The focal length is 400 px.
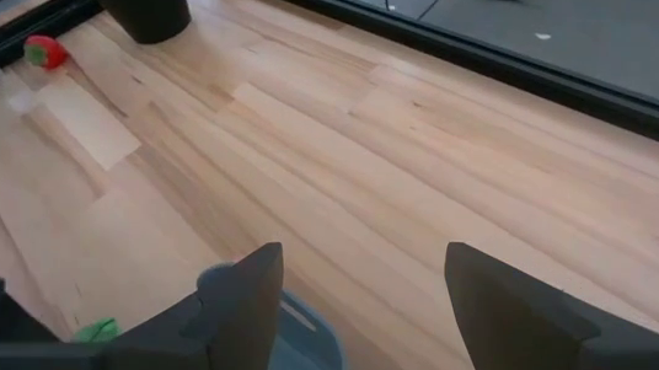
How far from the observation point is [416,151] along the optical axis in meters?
0.326

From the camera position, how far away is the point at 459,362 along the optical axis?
0.747ft

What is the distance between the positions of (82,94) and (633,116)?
1.781ft

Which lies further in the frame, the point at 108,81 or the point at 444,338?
the point at 108,81

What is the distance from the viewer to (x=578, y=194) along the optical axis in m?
0.278

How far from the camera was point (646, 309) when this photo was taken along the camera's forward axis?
0.227 meters

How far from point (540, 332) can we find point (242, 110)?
0.365 m

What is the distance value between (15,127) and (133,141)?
168 millimetres

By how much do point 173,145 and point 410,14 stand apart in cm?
182.2

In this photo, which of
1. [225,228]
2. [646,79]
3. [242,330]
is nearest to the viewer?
[242,330]

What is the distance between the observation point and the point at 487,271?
0.279 ft

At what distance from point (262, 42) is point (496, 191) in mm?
312

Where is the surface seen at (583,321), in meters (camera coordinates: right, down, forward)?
(0.041, 0.022, 0.063)

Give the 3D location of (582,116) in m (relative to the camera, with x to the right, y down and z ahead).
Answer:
(0.205, -0.056, 0.319)

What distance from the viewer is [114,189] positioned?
35.9 cm

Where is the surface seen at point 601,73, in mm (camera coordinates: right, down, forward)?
(1021, -420, 1475)

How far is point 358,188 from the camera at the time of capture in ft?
1.030

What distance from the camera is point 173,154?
373mm

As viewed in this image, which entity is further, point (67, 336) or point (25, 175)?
point (25, 175)

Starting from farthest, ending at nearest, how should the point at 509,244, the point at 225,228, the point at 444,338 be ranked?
1. the point at 225,228
2. the point at 509,244
3. the point at 444,338

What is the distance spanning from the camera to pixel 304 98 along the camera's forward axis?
0.389 meters

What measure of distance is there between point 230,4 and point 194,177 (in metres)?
0.294

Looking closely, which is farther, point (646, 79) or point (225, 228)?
point (646, 79)
